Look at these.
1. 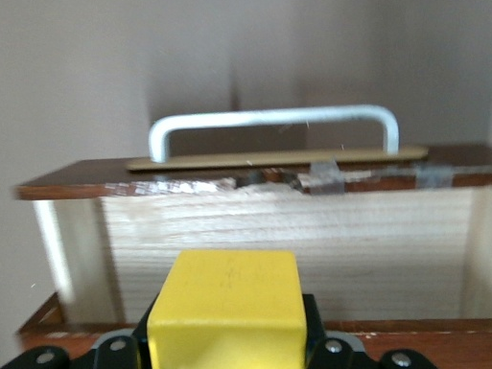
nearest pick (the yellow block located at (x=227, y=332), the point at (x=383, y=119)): the yellow block located at (x=227, y=332)
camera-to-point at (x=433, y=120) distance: 37.5 cm
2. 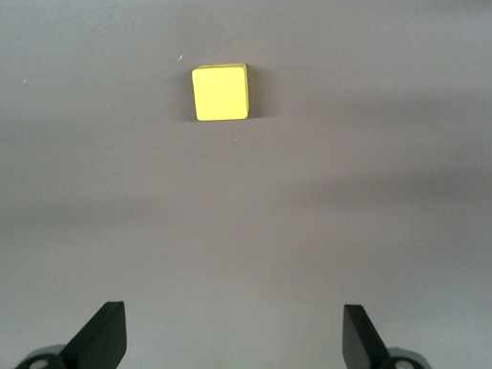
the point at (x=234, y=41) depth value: 38.2 cm
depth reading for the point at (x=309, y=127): 41.3 cm
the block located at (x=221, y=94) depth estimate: 35.5 cm
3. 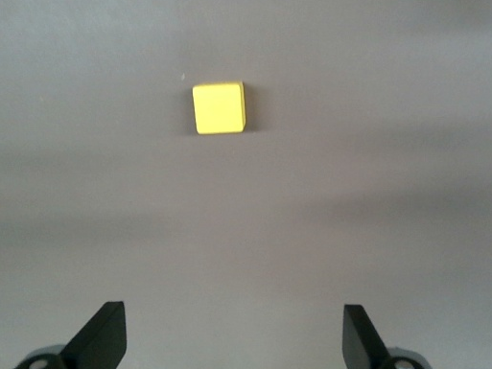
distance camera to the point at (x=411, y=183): 45.1 cm
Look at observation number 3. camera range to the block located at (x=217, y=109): 38.9 cm
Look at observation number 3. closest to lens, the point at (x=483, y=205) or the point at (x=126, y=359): the point at (x=483, y=205)
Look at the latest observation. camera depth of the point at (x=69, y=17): 41.8 cm
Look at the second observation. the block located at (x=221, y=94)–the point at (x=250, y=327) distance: 33.7 cm
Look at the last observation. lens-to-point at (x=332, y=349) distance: 53.9 cm
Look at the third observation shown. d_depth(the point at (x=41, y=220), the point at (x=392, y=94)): 8.3 cm
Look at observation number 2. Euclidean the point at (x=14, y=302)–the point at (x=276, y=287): 36.2 cm
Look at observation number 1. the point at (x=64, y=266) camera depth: 28.5 cm
